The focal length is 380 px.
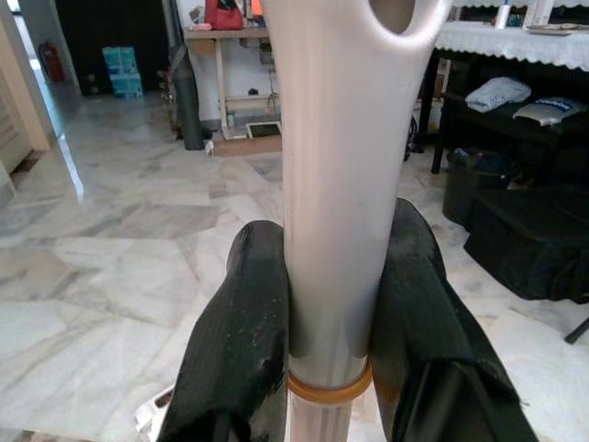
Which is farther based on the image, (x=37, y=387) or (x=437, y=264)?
(x=37, y=387)

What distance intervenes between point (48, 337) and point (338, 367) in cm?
124.0

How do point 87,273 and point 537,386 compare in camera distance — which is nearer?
point 537,386

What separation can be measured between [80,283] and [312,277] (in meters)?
1.41

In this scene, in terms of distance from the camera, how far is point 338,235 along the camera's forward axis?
64 mm

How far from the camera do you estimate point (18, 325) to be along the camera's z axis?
1.08 m

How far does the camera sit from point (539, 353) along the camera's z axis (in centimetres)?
101.4

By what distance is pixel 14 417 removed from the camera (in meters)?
0.85

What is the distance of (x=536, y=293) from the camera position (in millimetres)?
1180

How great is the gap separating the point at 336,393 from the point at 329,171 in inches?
2.29

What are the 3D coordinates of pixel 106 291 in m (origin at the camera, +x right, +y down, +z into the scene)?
(-0.635, 0.236, 1.209)

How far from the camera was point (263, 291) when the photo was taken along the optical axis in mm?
69

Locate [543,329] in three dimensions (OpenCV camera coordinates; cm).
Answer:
(71.2, 32.3, 109.2)

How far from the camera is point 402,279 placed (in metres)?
0.07

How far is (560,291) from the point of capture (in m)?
1.17

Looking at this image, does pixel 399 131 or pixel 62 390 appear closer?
pixel 399 131

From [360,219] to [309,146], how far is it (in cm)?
1.5

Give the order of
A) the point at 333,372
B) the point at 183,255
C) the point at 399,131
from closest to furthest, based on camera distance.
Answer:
the point at 399,131 → the point at 333,372 → the point at 183,255

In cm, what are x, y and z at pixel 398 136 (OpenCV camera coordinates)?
(1.6, -1.4, 6.2)

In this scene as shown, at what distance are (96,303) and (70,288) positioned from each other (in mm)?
133

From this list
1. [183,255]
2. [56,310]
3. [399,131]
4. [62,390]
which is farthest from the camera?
[183,255]

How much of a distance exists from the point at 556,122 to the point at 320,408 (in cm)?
166.5

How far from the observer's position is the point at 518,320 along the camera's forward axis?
3.663 ft
